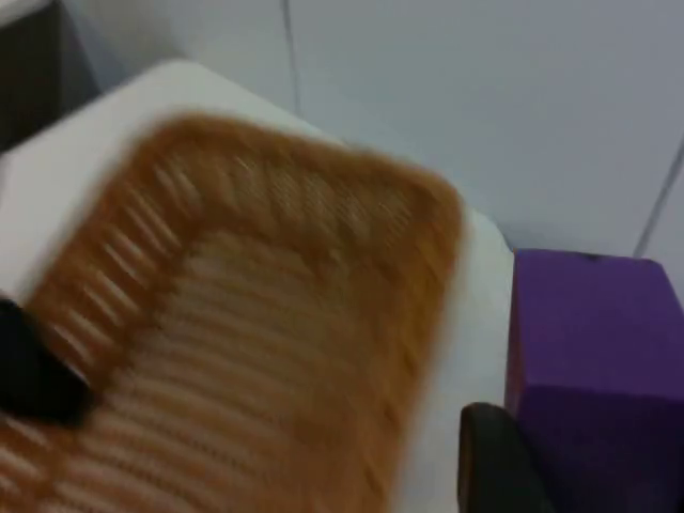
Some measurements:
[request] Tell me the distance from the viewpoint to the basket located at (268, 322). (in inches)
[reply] ~22.3 inches.
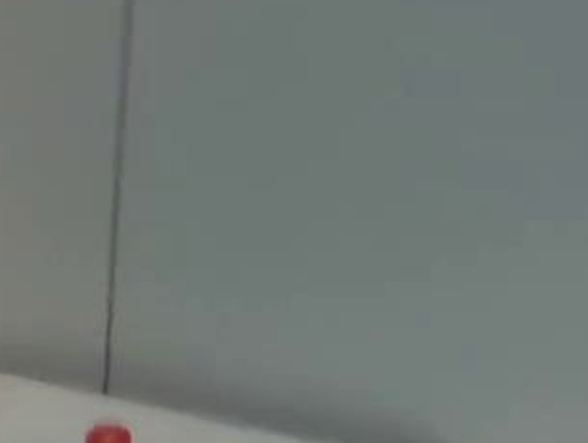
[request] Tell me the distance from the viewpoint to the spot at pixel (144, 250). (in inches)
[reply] ~35.1 inches.
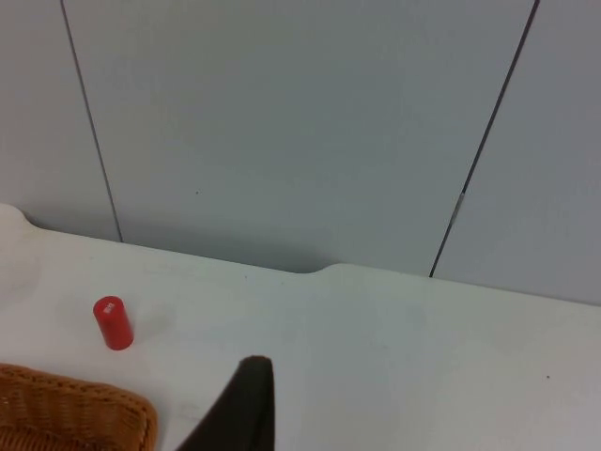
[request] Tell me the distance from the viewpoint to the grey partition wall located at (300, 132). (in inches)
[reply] ~22.8 inches.
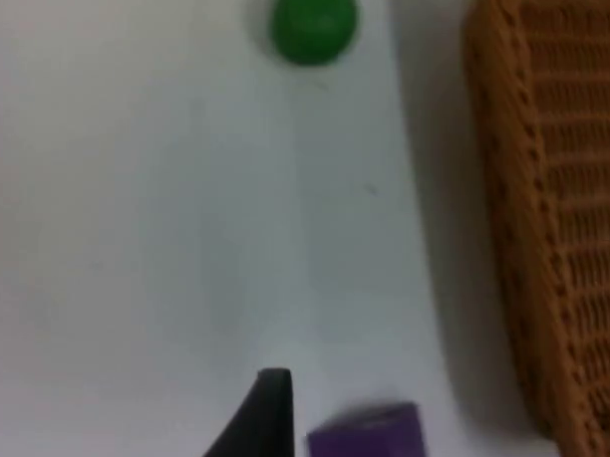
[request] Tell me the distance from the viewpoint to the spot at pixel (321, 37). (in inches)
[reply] ~11.4 inches.
